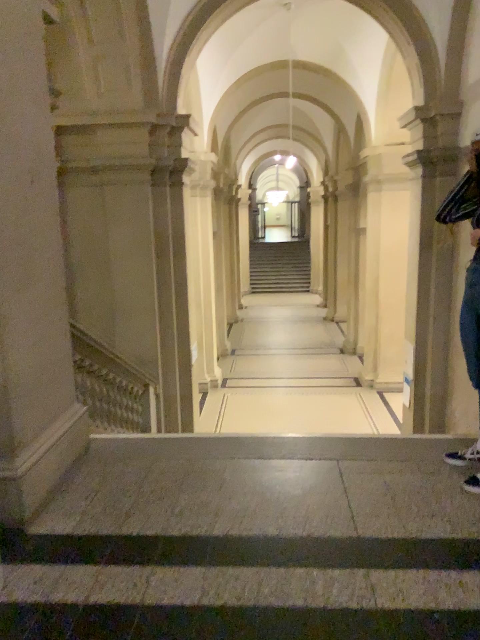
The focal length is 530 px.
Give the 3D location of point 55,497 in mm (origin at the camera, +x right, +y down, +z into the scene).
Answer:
(-865, 868, 2484)

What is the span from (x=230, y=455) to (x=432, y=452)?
3.59 ft

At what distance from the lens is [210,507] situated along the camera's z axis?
239 cm

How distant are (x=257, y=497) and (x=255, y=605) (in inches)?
26.9

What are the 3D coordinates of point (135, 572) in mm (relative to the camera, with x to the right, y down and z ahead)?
(-384, 959, 1953)

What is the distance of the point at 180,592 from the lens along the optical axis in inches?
73.1

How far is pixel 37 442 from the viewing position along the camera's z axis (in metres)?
2.44

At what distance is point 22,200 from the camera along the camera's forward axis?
233 cm

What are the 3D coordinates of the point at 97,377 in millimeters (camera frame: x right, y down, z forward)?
(-1240, 566, 4633)

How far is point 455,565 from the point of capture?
197 cm

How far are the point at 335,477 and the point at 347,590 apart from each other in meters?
0.83

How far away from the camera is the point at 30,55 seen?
2.43 m

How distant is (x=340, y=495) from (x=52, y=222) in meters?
1.94

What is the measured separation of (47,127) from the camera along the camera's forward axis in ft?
8.76

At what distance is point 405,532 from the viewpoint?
2168 mm

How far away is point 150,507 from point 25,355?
0.89 m

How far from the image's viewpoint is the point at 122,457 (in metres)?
2.89

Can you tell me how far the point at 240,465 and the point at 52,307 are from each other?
50.0 inches
